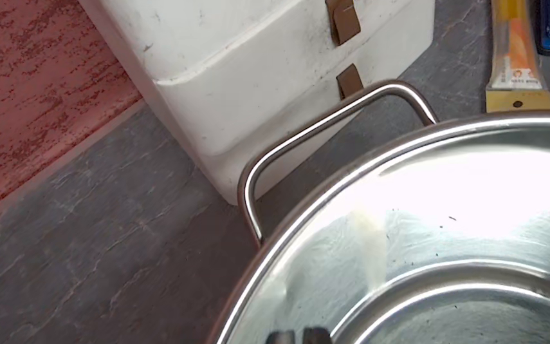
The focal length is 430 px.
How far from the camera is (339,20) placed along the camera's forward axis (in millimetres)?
303

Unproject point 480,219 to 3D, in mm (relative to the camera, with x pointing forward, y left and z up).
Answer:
(234, -112, -23)

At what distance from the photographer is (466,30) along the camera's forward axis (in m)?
0.429

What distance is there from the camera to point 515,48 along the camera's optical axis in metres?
0.380

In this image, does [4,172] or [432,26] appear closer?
[432,26]

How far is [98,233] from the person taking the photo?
0.415 meters

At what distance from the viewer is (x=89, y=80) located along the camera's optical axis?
470mm

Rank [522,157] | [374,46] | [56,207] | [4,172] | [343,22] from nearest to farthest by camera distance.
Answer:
[522,157] < [343,22] < [374,46] < [56,207] < [4,172]

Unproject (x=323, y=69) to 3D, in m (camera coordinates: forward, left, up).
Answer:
(0.335, -0.039, 0.077)

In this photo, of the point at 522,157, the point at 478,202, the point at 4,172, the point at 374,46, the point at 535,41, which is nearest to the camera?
the point at 522,157

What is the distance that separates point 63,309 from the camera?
38.6cm

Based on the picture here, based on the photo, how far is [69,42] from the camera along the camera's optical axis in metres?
0.432

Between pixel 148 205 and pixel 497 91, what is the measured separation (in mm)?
333

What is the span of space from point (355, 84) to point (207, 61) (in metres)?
0.150

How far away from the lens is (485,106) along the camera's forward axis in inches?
14.60

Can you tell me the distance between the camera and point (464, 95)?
0.391 metres

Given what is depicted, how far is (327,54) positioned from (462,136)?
165 millimetres

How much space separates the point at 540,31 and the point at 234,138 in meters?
0.318

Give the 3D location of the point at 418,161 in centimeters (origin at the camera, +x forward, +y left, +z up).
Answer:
(19.2, -6.5, 0.5)

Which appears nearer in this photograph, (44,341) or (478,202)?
(478,202)

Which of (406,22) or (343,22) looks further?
(406,22)

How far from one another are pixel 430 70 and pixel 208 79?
246mm

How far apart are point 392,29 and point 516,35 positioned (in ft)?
0.412
